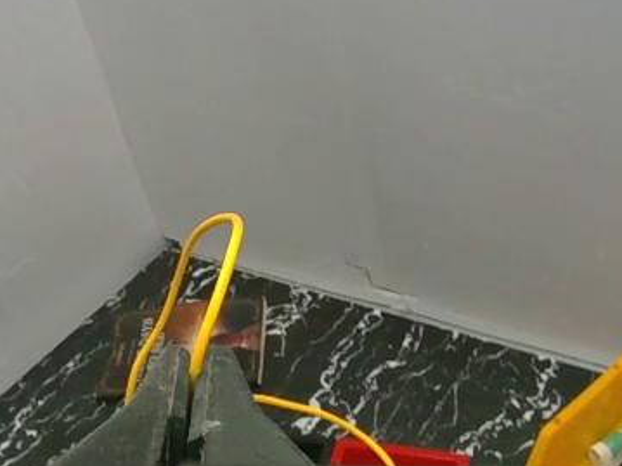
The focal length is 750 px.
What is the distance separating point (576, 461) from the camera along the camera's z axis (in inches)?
28.01

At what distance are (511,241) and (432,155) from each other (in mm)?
126

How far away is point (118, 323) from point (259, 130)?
322 mm

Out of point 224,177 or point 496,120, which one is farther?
point 224,177

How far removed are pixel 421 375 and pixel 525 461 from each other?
15.6cm

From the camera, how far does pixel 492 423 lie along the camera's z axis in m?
0.78

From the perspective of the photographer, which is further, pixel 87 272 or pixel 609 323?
pixel 87 272

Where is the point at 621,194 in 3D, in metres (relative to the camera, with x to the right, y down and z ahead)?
(0.286, -0.034, 0.734)

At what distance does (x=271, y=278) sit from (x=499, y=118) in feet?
1.36

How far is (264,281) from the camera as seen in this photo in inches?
41.37

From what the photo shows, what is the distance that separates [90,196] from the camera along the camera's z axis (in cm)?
106.0

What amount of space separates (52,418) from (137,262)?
12.42 inches

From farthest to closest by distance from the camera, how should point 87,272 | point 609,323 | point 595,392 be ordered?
point 87,272 → point 609,323 → point 595,392

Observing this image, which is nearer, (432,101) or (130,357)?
(432,101)

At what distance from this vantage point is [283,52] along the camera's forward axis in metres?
0.86

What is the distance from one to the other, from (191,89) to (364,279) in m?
0.33

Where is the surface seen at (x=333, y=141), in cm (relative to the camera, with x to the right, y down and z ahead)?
(2.3, -10.6, 89.3)

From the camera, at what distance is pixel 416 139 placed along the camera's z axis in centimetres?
82.9

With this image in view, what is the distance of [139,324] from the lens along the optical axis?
99.5 centimetres

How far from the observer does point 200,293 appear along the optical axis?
3.458ft

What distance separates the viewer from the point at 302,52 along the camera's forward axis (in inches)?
33.30

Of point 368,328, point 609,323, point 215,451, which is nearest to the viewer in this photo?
point 215,451

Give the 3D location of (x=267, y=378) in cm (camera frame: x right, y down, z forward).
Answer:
(-5.4, 17.5, 89.3)
